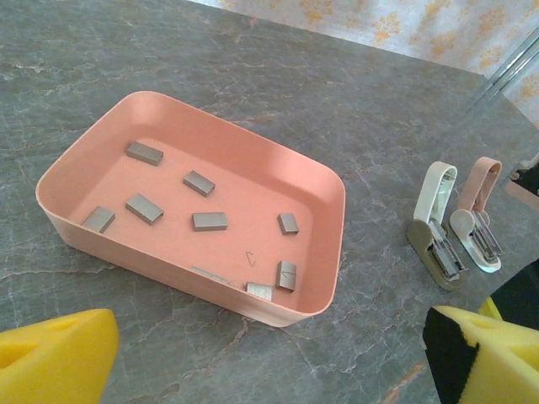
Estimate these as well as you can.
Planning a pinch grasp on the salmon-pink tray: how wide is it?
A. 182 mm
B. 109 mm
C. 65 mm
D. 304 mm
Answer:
A
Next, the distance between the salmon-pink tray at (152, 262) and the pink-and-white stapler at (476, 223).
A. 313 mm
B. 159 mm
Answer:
A
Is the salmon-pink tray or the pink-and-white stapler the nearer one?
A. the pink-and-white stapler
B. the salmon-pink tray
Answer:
B
